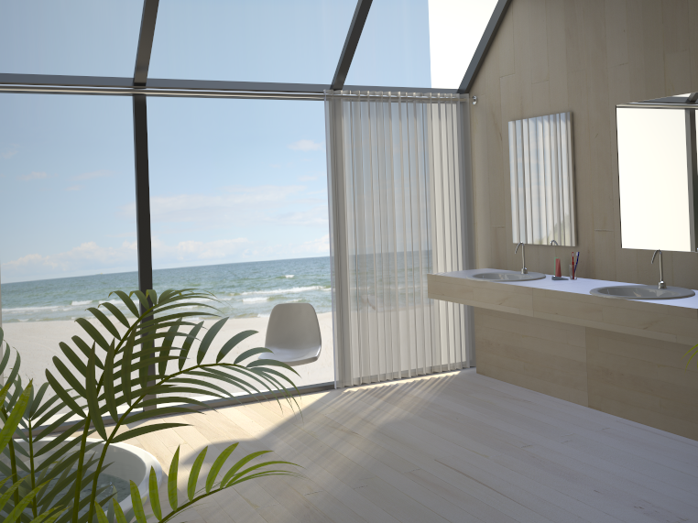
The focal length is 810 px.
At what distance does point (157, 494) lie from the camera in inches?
59.6

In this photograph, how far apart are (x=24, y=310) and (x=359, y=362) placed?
10.5 meters

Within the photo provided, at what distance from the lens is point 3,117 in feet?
46.6

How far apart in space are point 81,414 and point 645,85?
12.9 ft

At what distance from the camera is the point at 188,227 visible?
1551cm

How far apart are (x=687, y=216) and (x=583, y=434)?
1.33 metres

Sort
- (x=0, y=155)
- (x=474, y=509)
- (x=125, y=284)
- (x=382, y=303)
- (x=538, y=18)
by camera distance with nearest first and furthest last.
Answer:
(x=474, y=509) → (x=538, y=18) → (x=382, y=303) → (x=0, y=155) → (x=125, y=284)

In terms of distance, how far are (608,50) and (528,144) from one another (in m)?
0.94

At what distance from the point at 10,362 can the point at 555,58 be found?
12.2 metres

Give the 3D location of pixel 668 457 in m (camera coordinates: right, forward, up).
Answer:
(1.58, 4.07, -0.97)

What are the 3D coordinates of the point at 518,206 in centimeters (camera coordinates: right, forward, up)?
(120, 569, 39)

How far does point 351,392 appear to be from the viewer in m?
5.71

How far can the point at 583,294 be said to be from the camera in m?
4.41

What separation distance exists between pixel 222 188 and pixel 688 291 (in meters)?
12.2

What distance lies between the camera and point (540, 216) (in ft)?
17.9

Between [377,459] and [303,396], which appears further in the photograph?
[303,396]

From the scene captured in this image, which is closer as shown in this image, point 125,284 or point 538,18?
point 538,18

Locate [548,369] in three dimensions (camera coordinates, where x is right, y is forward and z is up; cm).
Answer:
(131, 536, -71)

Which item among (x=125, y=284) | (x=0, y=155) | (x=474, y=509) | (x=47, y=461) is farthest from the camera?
(x=125, y=284)

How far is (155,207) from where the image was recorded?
15.3 metres

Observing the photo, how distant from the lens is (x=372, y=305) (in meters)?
5.81

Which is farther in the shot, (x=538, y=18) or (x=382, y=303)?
(x=382, y=303)

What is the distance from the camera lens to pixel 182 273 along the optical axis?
15544mm
